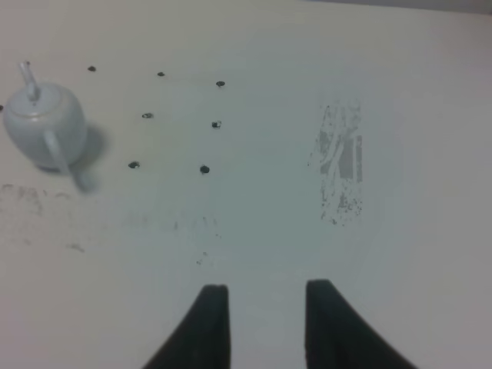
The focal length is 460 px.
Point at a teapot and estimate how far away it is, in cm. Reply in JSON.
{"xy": [42, 124], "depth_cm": 41.4}
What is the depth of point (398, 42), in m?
0.609
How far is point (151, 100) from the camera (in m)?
0.539
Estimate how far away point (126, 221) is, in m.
0.430
